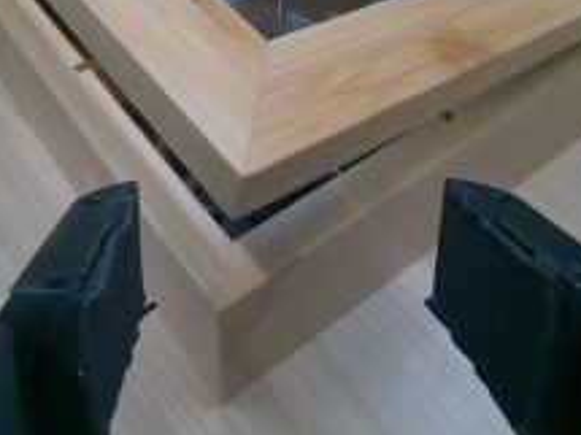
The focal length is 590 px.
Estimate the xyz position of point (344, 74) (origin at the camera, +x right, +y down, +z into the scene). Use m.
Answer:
(0.011, -0.030, 0.123)

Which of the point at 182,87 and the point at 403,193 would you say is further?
the point at 403,193

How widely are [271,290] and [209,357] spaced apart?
0.035 m

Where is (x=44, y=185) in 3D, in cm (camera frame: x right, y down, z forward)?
(-9.4, -1.2, 21.8)

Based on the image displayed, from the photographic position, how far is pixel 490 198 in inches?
3.62

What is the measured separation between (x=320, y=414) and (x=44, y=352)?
13.1cm

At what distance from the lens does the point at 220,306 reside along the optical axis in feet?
0.409

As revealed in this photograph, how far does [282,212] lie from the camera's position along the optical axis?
0.446 feet

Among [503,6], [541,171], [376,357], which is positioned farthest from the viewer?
[541,171]

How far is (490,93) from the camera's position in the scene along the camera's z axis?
16.8 centimetres

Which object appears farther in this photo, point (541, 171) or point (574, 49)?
point (541, 171)

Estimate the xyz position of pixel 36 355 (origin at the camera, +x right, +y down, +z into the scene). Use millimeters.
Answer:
(-30, 16, 68)

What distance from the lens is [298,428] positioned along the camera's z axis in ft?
0.602

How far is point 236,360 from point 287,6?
0.364 ft

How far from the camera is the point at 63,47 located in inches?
6.10

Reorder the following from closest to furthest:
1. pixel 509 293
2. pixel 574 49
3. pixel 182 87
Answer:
1. pixel 509 293
2. pixel 182 87
3. pixel 574 49

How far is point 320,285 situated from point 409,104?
0.185ft

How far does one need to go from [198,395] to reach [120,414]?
0.96 inches

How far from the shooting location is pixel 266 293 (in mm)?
135

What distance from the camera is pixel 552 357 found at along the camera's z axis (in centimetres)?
7.2

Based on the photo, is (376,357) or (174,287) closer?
(174,287)

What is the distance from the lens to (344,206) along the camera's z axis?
14.0 centimetres
